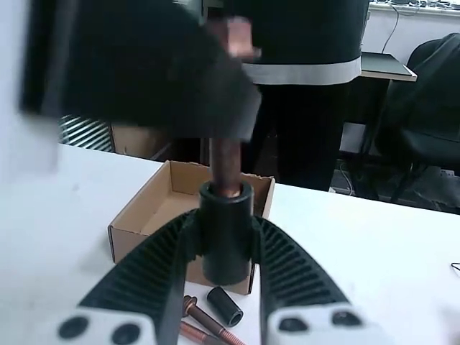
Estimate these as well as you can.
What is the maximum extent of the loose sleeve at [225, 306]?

0.037 m

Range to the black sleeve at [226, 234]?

0.121 m

